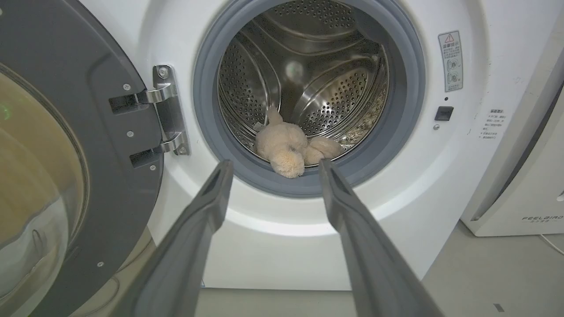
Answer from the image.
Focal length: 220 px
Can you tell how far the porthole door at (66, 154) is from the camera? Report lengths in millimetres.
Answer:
That's 222 millimetres.
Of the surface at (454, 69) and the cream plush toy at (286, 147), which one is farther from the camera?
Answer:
My answer is the cream plush toy at (286, 147).
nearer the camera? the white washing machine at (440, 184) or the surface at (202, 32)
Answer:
Pretty sure it's the surface at (202, 32).
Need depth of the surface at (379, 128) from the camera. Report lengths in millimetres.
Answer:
It's about 386 millimetres away.
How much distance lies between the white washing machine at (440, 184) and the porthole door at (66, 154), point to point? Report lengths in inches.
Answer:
That's roughly 21 inches.
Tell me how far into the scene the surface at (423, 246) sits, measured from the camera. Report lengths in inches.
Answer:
Depth: 17 inches.
